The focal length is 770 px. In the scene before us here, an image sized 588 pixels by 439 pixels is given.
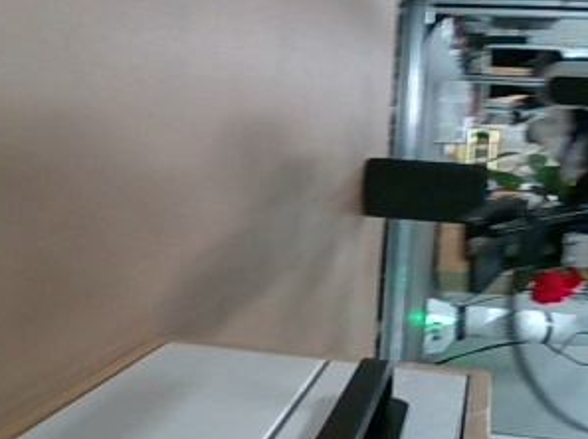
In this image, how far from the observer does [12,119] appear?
0.33 m

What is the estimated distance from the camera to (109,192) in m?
0.42

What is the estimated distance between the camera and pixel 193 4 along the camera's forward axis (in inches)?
20.11

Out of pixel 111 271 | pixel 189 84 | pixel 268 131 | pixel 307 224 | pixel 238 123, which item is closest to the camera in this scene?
pixel 111 271

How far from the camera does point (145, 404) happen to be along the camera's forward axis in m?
0.38

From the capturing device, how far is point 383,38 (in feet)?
4.35

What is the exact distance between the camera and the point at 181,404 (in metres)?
0.38

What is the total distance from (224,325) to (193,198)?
5.21 inches

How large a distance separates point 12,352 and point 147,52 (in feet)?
0.63

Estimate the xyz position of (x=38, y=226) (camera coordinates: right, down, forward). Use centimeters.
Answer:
(-11.7, 0.3, 35.6)

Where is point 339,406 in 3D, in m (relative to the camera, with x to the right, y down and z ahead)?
(0.017, 0.068, 0.277)

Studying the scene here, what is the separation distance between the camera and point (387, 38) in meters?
1.38

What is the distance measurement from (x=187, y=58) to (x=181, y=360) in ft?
0.65

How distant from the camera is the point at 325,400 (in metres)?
0.39

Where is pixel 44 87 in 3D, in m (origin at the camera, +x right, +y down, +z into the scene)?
(-0.112, -0.059, 0.352)

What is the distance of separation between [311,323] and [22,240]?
62.5 cm

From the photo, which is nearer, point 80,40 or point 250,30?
point 80,40

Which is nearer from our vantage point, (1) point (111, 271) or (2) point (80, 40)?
(2) point (80, 40)

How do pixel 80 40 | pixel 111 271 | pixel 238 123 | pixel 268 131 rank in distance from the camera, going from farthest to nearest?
pixel 268 131 → pixel 238 123 → pixel 111 271 → pixel 80 40

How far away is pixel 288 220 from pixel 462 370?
1.271 ft

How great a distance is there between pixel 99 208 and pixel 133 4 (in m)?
0.12

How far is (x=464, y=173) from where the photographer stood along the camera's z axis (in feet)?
3.87
